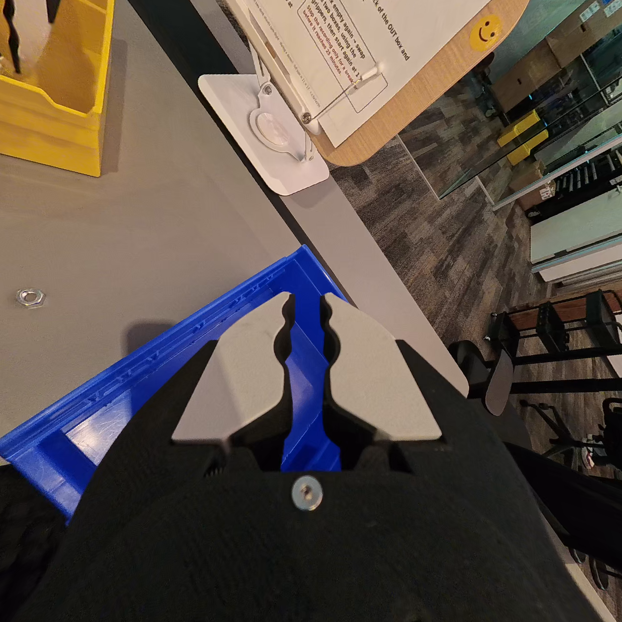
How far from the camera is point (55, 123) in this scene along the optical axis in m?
0.23

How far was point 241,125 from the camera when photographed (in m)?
0.43

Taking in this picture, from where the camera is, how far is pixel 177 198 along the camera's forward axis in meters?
0.34

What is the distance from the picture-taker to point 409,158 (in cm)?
237.5

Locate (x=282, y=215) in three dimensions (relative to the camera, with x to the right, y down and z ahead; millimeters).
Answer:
(-48, -160, 435)

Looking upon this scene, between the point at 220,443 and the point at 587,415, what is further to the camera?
the point at 587,415

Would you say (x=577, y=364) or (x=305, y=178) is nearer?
(x=305, y=178)

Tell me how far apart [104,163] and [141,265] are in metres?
0.13

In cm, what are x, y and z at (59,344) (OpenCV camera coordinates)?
(-23.6, 3.1, 24.4)

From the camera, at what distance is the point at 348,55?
286mm

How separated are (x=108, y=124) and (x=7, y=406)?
0.33m

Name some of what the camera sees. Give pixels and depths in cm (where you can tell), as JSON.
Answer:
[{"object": "blue bin", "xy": [188, 340]}, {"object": "nut", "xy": [30, 298], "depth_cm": 24.3}]

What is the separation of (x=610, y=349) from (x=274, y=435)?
1.91 m

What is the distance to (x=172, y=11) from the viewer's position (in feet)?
1.39

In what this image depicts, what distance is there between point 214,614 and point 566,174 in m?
5.64

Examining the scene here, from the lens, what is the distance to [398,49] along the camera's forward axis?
0.882 ft

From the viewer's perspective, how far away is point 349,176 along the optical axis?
1.80m

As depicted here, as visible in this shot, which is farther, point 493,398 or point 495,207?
point 495,207
